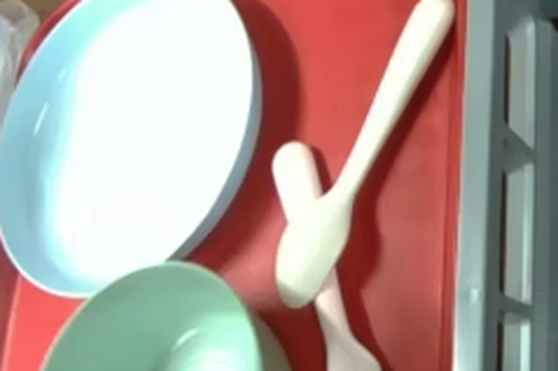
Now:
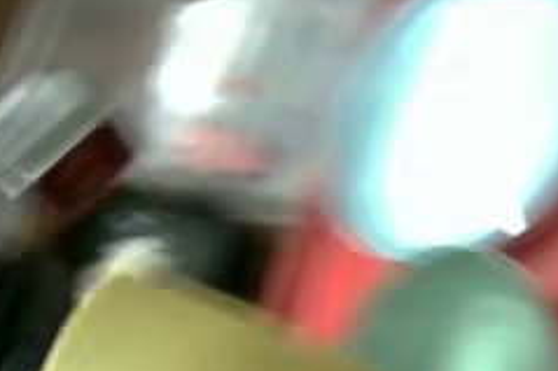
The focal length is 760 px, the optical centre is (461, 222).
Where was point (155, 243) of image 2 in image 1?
out of view
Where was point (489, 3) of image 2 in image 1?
[143, 18]
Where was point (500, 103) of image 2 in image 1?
[170, 117]
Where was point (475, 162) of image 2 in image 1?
[153, 179]
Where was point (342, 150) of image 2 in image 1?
[9, 193]
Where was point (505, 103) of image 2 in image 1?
[174, 116]
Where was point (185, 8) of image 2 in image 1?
out of view
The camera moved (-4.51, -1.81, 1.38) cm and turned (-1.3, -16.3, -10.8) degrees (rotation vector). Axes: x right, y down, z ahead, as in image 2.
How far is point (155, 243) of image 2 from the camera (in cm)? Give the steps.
In image 1: out of view, so can't triangulate
Depth ≈ 59.5 cm
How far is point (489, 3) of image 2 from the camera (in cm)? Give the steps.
In image 1: (143, 18)
Lens distortion: small
Corrected for the turn = (143, 18) rotated by (1.3, 16.3, 10.8) degrees = (415, -20)
Parallax in x = 415 - 489 = -74 px
Pixels from centre = 415 - 461 = -46 px
Depth = (focal length × move right - pixels from centre × move ahead) / parallax = (760 × (-4.51) - (-46) × 1.38) / (-74) = (-3427.6 - (-63.48)) / (-74) = -3364.12 / (-74) = 45.5 cm
